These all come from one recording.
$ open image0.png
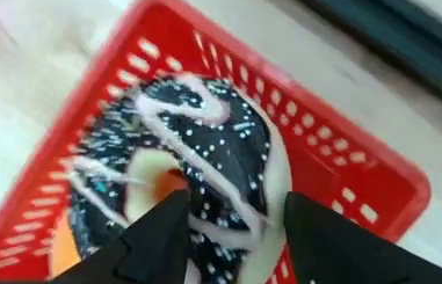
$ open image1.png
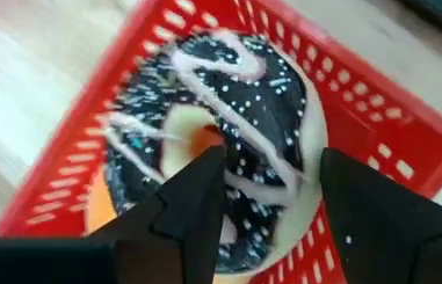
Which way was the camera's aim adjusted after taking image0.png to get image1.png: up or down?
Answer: down
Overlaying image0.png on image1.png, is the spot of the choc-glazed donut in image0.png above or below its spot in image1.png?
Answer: below
